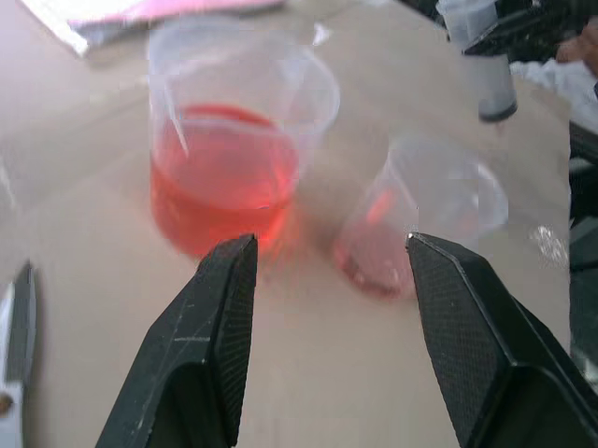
1. Give the depth of the spot at x=307, y=297 relative to the camera. Answer in mm. Format: JSON
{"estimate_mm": 215}
2. When you look at this picture and think about how far things are from the camera, which would you say is nearer, the spot at x=461, y=277 or the spot at x=36, y=161? Format: JSON
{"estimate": "spot at x=461, y=277"}
3. I'd like the distance from the camera to the spot at x=541, y=182. Answer in mm. Format: JSON
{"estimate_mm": 394}
